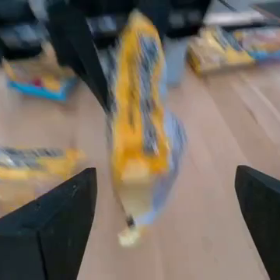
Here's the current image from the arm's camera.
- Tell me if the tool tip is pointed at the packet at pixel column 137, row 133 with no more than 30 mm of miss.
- Yep
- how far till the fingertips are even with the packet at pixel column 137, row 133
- Approximately 32 mm.
